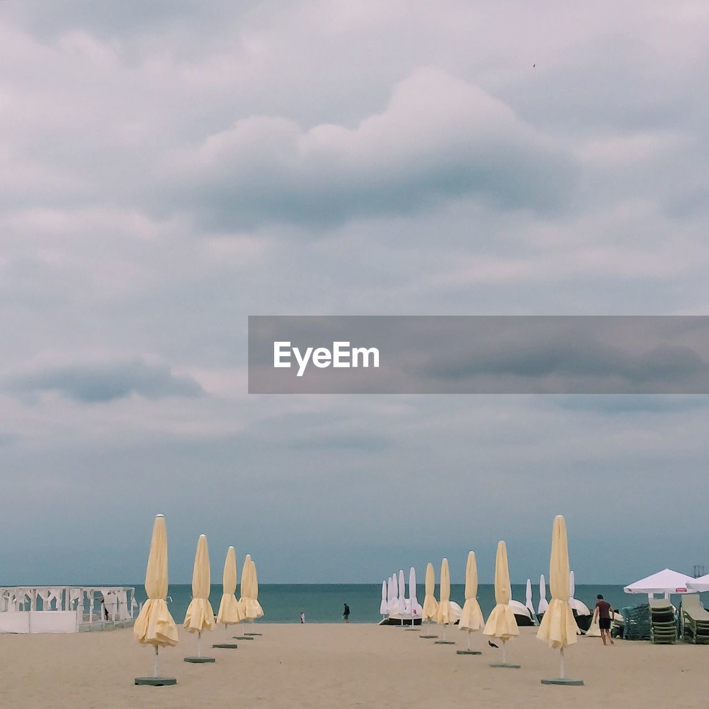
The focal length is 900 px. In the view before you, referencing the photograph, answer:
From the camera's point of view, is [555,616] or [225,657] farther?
[225,657]

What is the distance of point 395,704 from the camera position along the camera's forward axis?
1132cm

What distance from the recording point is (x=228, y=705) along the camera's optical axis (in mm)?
10977

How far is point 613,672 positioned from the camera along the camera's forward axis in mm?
15422

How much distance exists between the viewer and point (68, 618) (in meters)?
27.3

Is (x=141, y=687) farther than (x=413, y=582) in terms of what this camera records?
No

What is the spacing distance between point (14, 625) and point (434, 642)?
12.6 m

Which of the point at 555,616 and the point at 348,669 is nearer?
the point at 555,616

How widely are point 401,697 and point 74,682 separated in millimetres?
5071

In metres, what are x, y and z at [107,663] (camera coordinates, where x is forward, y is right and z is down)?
(16.70, -4.60, 5.75)

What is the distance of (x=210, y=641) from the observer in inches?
901

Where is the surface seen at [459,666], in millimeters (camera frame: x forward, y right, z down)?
(16531, 1935, 5753)

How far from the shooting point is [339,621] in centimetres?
6656

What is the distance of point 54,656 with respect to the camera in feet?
60.6

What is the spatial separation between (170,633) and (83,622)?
16994 millimetres

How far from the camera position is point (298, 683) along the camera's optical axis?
13.6m

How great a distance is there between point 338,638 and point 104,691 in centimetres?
1429

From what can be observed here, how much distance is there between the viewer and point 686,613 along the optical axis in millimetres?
22156

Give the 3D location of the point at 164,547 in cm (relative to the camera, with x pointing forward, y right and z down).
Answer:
(1334, -282, 287)

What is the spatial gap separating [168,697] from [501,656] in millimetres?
9236

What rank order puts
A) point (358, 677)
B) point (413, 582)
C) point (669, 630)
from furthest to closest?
1. point (413, 582)
2. point (669, 630)
3. point (358, 677)

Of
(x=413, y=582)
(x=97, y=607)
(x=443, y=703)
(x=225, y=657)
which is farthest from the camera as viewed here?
(x=97, y=607)

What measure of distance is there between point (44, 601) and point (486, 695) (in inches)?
809
